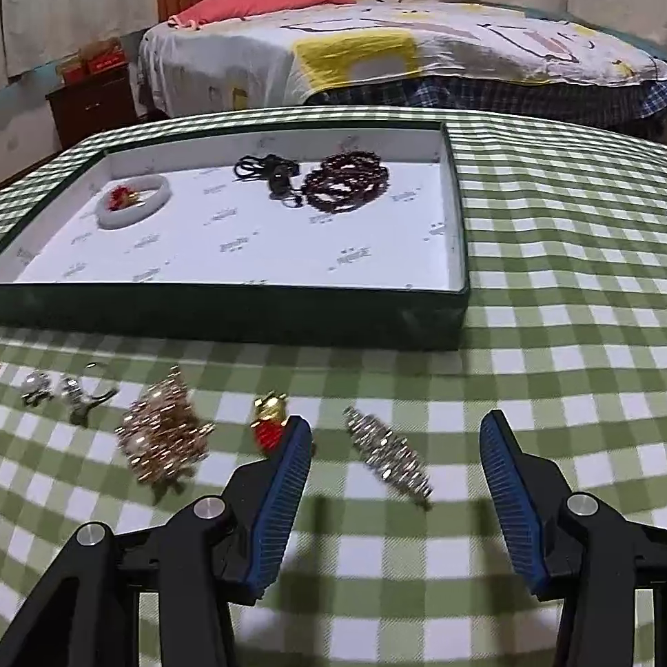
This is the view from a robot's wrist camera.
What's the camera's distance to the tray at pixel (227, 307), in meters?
Roughly 0.173 meters
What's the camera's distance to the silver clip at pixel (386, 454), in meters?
Roughly 0.149 meters
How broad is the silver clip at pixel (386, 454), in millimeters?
Roughly 17 millimeters
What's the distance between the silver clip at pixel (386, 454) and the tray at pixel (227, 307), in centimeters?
Roughly 9.2 centimeters
